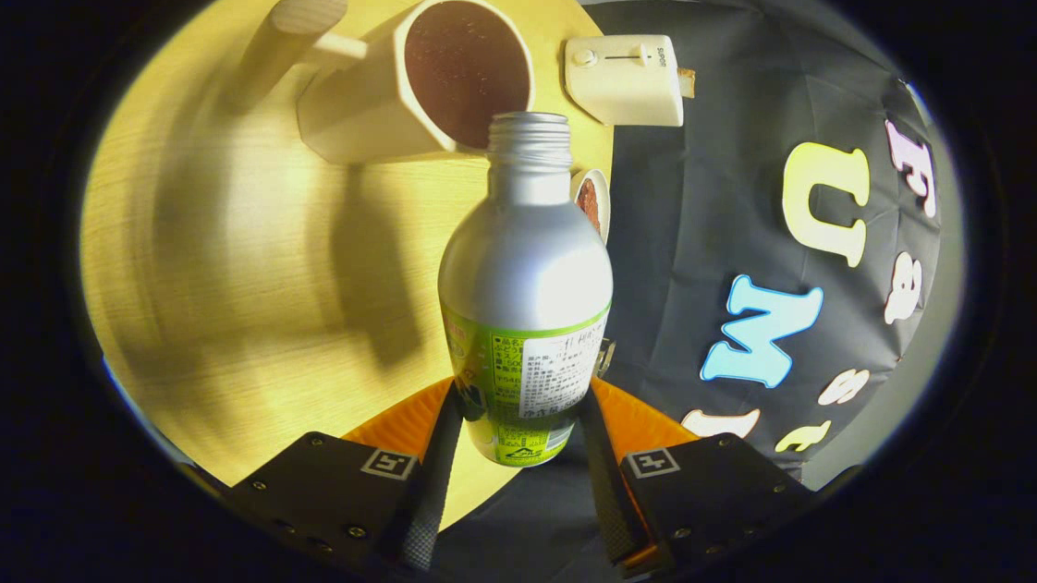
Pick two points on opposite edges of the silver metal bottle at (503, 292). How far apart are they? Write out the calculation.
Actual size: about 5.6 cm
Edges: (441, 303), (612, 274)
Size in pixels = sqrt((612 - 441)^2 + (303 - 274)^2) = 173 px
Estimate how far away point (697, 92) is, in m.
0.544
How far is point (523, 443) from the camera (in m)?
0.115
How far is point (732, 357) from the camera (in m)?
0.598
